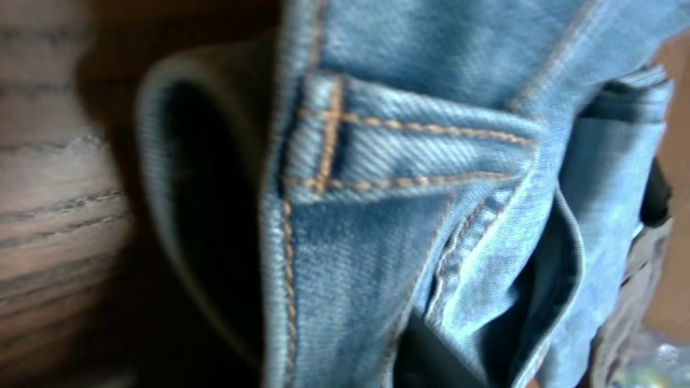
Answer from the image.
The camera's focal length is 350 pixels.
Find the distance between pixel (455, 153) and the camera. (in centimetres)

Roughly 6.6 centimetres from the viewpoint.

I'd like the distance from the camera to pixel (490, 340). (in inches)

Roughly 5.0 inches from the viewpoint.

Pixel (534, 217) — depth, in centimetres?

The depth is 10.6 centimetres.

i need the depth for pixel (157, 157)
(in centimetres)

About 6.2 centimetres from the camera.

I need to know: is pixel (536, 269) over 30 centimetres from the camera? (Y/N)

N.

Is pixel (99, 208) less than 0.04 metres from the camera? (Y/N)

N.

